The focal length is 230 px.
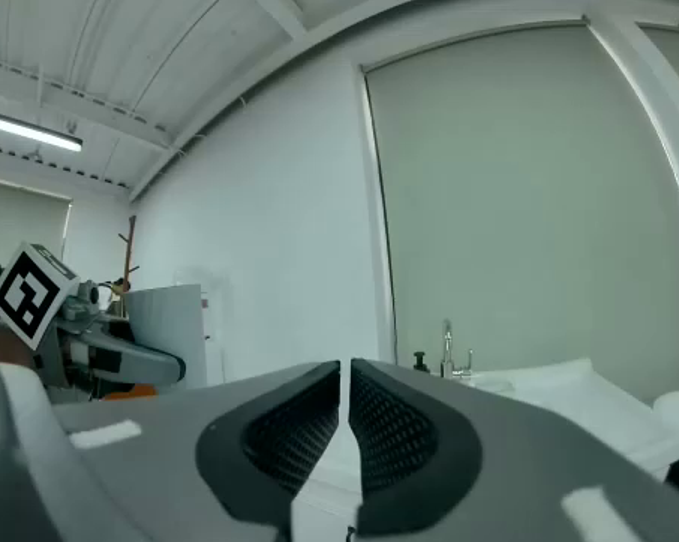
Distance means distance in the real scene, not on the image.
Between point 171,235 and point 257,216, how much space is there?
1386mm

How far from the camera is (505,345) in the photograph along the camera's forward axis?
2.589ft

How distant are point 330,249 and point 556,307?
103.0 centimetres

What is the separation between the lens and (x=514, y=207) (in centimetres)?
79.5

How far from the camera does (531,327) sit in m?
0.745

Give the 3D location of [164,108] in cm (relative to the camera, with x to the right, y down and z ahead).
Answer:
(-174.3, -154.4, 158.3)

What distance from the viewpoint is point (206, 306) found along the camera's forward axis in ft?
4.803

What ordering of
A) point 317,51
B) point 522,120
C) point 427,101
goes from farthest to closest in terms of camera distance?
1. point 317,51
2. point 427,101
3. point 522,120

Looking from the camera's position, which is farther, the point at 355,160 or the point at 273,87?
the point at 273,87

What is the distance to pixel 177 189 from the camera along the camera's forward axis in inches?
81.39

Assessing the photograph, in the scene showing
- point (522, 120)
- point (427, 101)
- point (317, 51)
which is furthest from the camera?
point (317, 51)

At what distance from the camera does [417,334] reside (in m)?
0.969

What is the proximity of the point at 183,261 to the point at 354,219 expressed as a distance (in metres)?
1.702

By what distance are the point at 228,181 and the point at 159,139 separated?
1.338 meters

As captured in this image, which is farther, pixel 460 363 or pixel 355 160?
pixel 355 160

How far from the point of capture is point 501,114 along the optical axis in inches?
31.89

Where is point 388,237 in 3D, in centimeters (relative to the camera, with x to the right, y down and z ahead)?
(23.7, -16.1, 105.9)

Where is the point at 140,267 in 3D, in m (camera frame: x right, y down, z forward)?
(-2.755, -0.005, 2.583)

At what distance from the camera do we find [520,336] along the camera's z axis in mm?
764

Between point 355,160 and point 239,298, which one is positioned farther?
point 239,298

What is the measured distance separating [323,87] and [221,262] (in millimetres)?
1367

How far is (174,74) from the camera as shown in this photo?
1.256m

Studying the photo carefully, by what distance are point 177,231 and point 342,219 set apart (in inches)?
73.13
